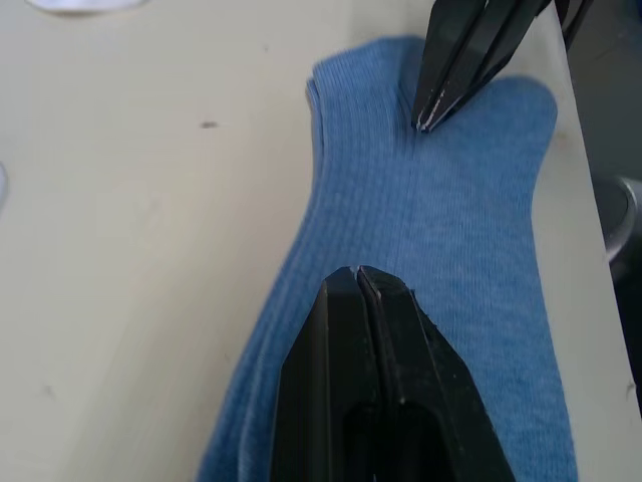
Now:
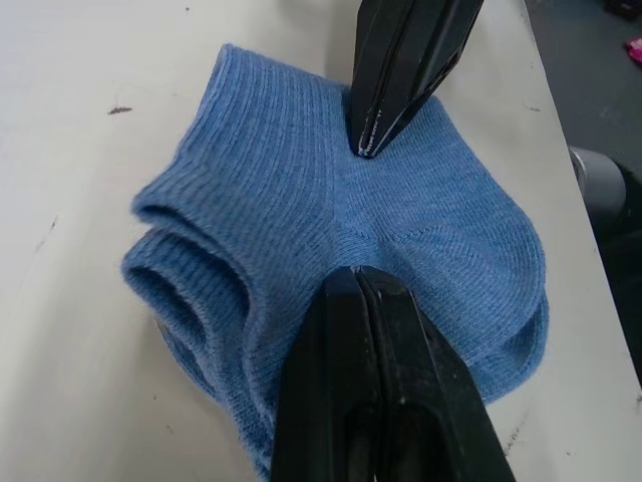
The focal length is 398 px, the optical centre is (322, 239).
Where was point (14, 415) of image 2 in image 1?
[117, 336]
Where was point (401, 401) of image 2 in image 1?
on the gripper
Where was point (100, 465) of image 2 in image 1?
[172, 377]
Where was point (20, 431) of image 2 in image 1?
[121, 347]
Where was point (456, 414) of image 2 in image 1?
on the gripper
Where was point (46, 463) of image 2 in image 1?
[136, 370]
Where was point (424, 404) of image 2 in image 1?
on the gripper
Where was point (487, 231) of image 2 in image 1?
[484, 235]
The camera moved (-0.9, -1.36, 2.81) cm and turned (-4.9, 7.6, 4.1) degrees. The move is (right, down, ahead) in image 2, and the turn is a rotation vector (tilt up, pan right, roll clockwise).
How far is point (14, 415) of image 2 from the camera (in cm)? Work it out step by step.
In image 1: (117, 336)
Lens distortion: small
Corrected for the turn = (117, 336) rotated by (4.9, -7.6, -4.1) degrees = (57, 324)
Parallax in y = 324 - 415 = -91 px
Pixels from centre = 324 - 239 = 85 px
Depth = (focal length · move down - pixels from centre · move ahead) / parallax = (398 · (-1.36) - 85 · 2.81) / (-91) = (-541.28 - 238.85) / (-91) = -780.13 / (-91) = 8.6 cm
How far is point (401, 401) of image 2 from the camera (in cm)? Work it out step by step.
In image 1: it moves with the camera, so can't triangulate
Depth ≈ 5.6 cm
